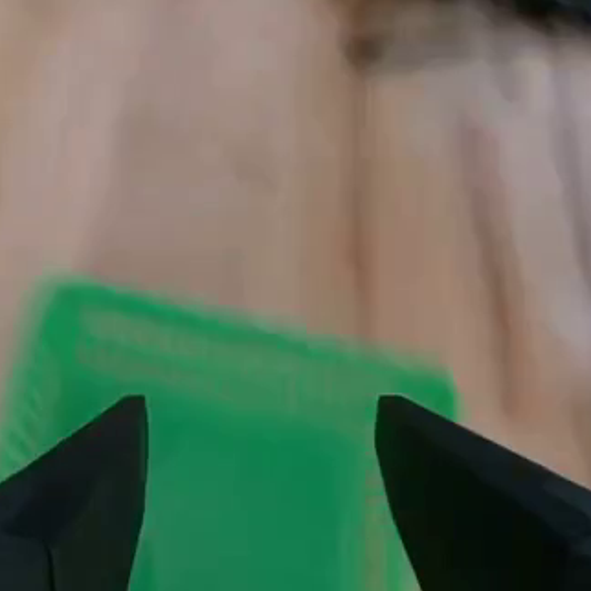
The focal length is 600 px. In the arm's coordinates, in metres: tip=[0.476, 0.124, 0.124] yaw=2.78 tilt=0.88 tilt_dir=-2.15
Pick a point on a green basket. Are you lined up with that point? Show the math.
Green basket: pixel (274, 562)
Where the gripper would land if lowered vertically: (156, 526)
Gap right in the picture ~ 0.046 m
Gap up in the picture ~ -0.011 m
Picture right, in the arm's axes = (cos(yaw), sin(yaw)) = (cos(2.78), sin(2.78)) = (-0.935, 0.354)
Picture up, in the arm's axes = (-sin(yaw), cos(yaw)) = (-0.354, -0.935)
Move = gap right * picture right + gap up * picture up = 0.046 * (-0.935, 0.354) + (-0.011) * (-0.354, -0.935) = (-0.039, 0.027) m
Goal = tip + move = (0.476, 0.124) + (-0.039, 0.027) = (0.437, 0.151) m
Distance to move = sqrt((-0.039)**2 + 0.027**2) = 0.047 m
Lined up (within 0.02 m)? 0.047 >= 0.02, so no
